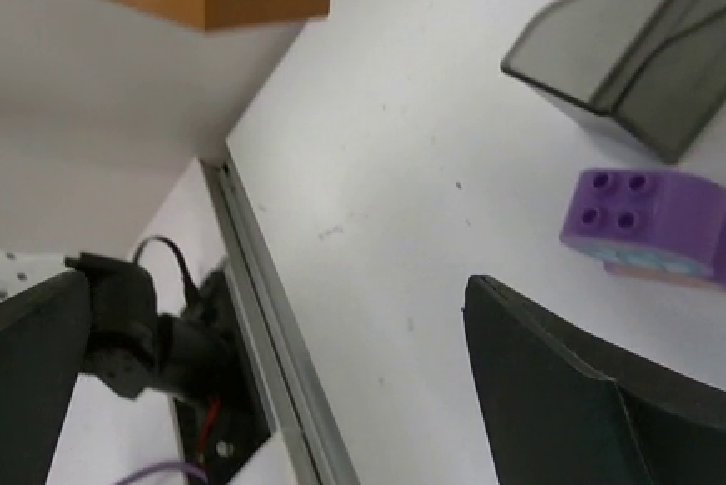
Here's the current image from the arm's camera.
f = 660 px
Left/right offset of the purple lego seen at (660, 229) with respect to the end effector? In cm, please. 14.4 cm to the right.
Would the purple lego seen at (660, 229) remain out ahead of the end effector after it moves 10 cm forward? No.
